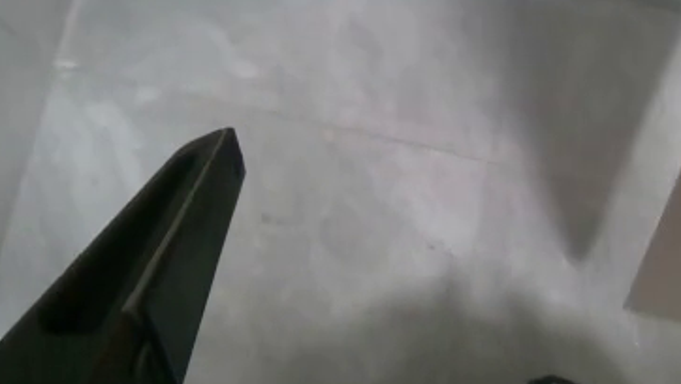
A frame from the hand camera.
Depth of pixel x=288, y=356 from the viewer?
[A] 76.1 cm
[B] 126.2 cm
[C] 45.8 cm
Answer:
A
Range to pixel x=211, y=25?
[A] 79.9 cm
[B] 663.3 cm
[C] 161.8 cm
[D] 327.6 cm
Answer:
A
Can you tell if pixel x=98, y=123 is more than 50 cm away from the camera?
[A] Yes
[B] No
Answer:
A
